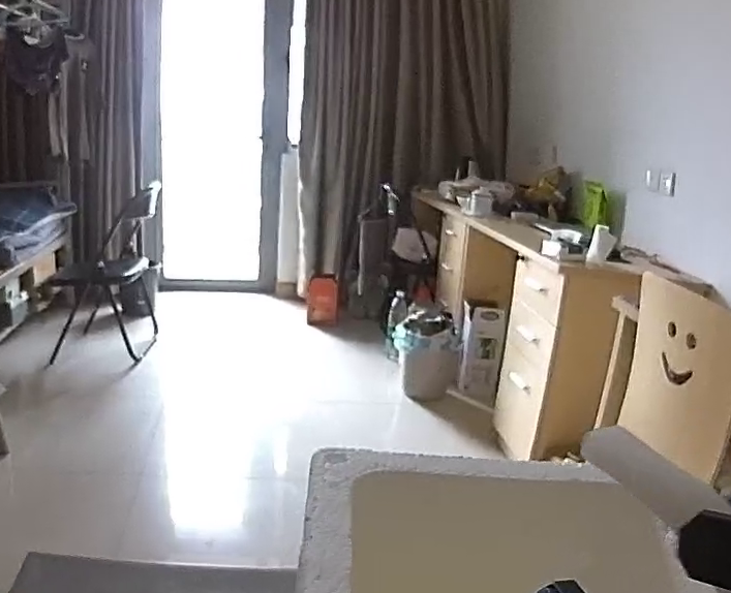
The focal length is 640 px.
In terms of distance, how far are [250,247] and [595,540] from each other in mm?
3664

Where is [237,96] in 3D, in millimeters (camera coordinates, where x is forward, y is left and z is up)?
(3600, 715, 1200)

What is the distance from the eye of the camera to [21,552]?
135.7 cm

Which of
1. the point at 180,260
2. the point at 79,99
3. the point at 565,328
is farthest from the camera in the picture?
the point at 180,260

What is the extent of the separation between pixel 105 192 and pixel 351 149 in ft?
4.559

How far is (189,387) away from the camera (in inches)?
97.44

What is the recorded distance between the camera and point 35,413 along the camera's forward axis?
209.2 cm

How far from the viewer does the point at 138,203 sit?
263.8cm

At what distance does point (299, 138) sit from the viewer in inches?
141.31

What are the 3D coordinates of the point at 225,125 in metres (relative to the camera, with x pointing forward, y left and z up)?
(3.627, 0.789, 1.029)

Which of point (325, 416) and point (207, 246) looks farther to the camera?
point (207, 246)

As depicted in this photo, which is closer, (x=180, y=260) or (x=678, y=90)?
(x=678, y=90)

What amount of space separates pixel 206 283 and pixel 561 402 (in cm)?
253.5

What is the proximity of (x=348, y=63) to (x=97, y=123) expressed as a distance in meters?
1.438

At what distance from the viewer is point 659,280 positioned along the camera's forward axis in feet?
4.039

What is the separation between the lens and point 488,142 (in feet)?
12.060

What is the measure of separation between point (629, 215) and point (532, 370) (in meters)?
0.884

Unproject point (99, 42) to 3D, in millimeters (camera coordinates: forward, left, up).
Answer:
(3170, 1410, 1484)

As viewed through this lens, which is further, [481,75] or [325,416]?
[481,75]

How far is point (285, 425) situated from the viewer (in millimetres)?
2254

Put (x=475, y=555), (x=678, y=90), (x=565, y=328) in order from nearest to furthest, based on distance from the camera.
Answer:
(x=475, y=555), (x=565, y=328), (x=678, y=90)

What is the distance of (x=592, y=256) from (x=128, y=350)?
196.0 centimetres

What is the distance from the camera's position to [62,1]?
3.031m
